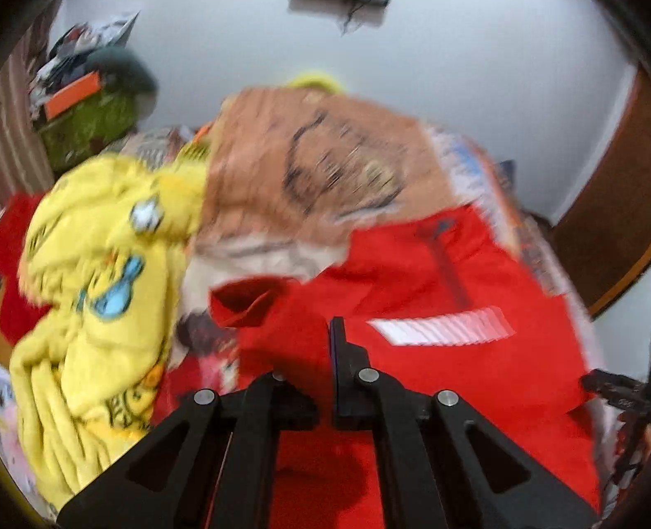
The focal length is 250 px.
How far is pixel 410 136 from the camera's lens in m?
0.486

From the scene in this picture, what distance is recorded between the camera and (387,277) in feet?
1.041

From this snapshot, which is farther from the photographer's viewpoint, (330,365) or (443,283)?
(443,283)

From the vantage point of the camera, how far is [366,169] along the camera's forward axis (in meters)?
0.400

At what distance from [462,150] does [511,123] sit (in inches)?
43.24

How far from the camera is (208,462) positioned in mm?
48

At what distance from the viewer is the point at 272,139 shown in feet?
1.055

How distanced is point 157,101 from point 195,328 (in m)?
1.399

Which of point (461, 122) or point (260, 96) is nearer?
point (260, 96)

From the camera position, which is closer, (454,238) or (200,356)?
(200,356)

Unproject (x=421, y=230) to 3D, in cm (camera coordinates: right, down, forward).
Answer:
(13.8, -4.9, 34.4)

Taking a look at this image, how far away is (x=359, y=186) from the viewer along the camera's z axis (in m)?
0.397

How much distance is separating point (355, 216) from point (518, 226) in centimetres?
40.2

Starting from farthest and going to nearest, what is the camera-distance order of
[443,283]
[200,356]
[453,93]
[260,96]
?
[453,93] → [260,96] → [443,283] → [200,356]

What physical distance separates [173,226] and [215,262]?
0.075 meters

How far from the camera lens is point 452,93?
0.953m

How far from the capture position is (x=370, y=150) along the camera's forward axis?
0.423 metres

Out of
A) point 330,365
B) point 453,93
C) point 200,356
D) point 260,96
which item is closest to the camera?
point 330,365

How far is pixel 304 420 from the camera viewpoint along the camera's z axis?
69 millimetres

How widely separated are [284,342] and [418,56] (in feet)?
4.314

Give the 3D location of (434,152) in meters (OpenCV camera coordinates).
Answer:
(0.232, -0.239, 0.469)

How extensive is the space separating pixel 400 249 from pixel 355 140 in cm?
22.1

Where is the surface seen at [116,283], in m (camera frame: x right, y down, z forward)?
(-0.194, 0.018, 0.175)
